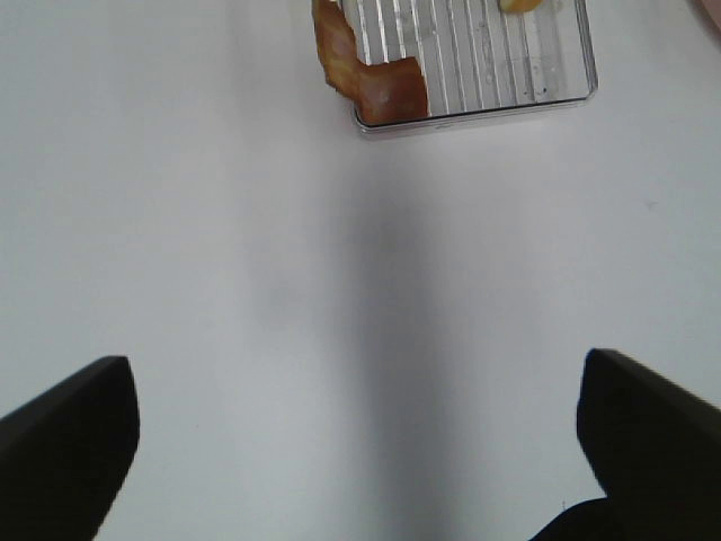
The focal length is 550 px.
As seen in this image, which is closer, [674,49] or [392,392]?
[392,392]

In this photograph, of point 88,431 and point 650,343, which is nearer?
point 88,431

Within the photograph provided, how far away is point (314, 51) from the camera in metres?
0.348

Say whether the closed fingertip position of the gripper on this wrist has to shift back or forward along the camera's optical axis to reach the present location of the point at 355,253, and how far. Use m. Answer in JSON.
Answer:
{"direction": "forward", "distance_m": 0.221}

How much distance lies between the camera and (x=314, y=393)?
0.336m

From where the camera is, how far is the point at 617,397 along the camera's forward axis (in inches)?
4.18

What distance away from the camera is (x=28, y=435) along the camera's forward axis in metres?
0.085

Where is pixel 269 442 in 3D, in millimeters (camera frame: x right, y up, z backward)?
(-53, -117, -333)

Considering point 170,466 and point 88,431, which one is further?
point 170,466

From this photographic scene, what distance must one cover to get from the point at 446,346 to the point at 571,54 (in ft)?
0.661

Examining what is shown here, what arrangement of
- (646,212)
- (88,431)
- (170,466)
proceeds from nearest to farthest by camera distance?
(88,431)
(170,466)
(646,212)

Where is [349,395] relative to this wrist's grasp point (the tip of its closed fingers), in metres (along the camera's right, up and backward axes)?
(-0.005, -0.059, -0.216)

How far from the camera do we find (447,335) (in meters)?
0.342

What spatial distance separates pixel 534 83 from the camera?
0.354 meters

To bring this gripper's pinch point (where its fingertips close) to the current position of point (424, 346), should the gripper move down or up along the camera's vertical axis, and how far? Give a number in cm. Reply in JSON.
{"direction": "down", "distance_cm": 3.0}

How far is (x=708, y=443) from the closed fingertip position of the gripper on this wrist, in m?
0.064

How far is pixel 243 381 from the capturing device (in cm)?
33.4

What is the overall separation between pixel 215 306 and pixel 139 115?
12.5cm

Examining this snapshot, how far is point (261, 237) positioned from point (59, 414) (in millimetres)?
251

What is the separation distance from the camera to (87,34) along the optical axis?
0.342 metres

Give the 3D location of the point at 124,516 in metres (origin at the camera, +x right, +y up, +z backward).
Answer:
(-0.136, -0.158, -0.327)

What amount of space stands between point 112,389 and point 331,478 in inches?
9.98

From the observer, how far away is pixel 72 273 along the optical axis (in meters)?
0.333

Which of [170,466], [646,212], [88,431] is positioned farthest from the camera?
[646,212]

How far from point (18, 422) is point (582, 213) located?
0.330 meters

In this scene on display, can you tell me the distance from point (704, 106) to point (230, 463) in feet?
1.212

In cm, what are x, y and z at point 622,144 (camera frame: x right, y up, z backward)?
(16.7, 6.4, -35.5)
